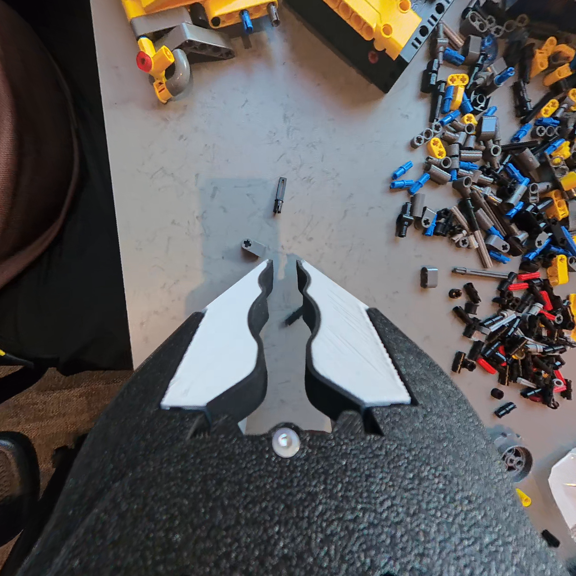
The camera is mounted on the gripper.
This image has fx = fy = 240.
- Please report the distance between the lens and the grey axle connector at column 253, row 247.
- About 15.3 centimetres
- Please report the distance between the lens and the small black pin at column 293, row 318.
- About 16.2 centimetres
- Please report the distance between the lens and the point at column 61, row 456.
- About 69.7 centimetres
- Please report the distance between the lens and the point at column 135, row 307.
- About 15.1 centimetres
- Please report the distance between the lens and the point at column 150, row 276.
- About 15.2 centimetres
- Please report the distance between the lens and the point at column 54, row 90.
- About 21.8 centimetres
